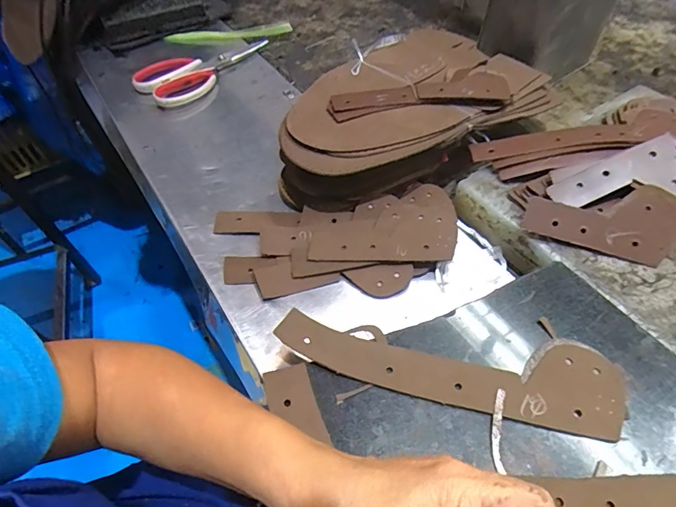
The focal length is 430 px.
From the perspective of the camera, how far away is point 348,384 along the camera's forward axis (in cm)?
31.0

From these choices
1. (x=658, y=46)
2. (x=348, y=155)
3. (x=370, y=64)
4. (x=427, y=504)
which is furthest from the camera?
(x=658, y=46)

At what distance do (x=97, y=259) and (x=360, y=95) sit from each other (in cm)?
135.0

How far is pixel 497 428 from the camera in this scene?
0.28 metres

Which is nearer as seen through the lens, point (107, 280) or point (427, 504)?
point (427, 504)

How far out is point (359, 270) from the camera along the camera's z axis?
1.332ft

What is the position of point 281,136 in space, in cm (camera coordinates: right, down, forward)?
(-5.8, -11.9, 43.5)

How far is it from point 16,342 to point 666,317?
452mm

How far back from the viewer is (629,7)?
74.0 cm

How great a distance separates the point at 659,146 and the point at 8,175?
159.7 cm

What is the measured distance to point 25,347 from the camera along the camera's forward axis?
25.0 cm

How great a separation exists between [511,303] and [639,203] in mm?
145

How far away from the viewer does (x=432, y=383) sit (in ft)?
1.00

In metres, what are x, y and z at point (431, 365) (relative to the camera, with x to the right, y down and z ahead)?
(0.068, 0.082, 0.313)

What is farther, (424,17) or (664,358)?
(424,17)

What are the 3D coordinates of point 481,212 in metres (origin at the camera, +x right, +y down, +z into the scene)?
(0.143, -0.041, 0.426)

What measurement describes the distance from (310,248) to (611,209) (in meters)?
0.27

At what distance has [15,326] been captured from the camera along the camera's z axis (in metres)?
0.26

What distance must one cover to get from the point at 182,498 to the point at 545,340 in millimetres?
320

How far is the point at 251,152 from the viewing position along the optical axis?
1.713 feet

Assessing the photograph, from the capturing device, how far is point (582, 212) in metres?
0.37

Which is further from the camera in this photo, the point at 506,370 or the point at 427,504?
the point at 506,370

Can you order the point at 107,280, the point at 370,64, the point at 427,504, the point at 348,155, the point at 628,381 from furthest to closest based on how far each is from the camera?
the point at 107,280, the point at 370,64, the point at 348,155, the point at 628,381, the point at 427,504
